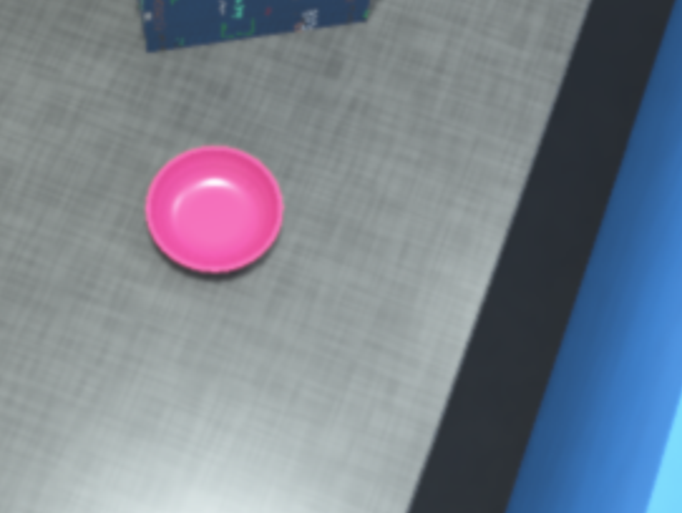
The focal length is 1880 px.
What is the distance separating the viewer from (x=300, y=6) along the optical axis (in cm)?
138.1

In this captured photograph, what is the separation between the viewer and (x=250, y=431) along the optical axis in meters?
1.30

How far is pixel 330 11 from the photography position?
139.8cm

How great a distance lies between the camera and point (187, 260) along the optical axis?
4.349 feet

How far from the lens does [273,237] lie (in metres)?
1.33

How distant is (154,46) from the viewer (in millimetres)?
1394

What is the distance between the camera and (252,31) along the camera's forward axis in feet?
4.60

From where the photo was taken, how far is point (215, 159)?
1357 mm
